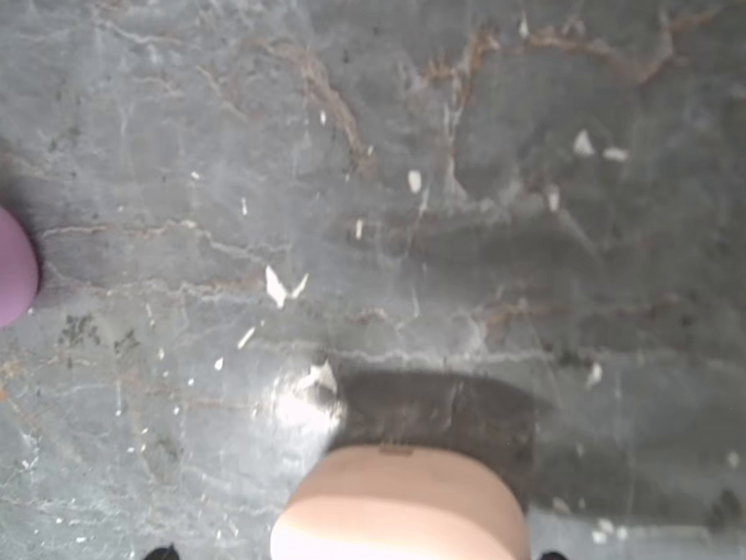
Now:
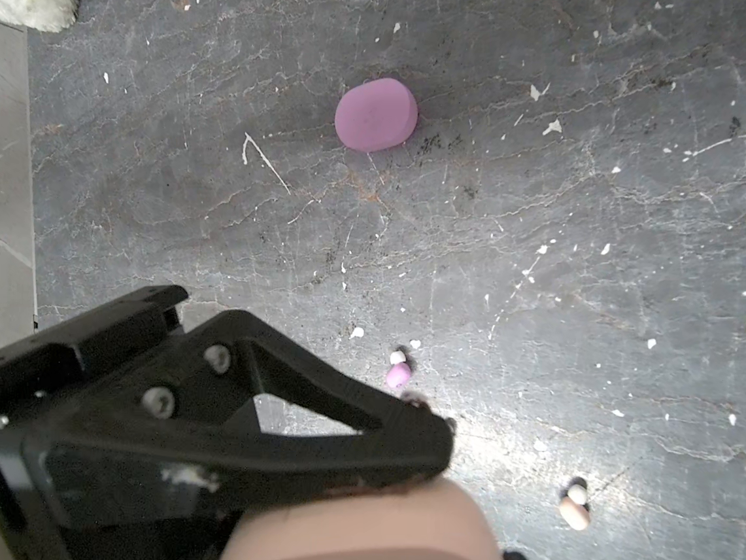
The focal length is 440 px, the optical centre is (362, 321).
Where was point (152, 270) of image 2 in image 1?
out of view
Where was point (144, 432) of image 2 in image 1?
moved
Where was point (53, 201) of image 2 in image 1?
out of view
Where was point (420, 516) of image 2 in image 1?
moved
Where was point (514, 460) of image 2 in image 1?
out of view
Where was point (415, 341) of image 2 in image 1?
out of view
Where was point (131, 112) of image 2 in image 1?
out of view
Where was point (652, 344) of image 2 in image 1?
out of view
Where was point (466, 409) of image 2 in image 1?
out of view
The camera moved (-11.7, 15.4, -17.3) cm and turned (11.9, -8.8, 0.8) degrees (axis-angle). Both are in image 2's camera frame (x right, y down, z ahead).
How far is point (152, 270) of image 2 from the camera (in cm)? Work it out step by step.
Match in image 1: out of view, so can't triangulate
Estimated depth: about 47.3 cm
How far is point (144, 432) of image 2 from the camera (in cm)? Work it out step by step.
Match in image 1: it moved, so can't triangulate
Estimated depth: about 8.8 cm
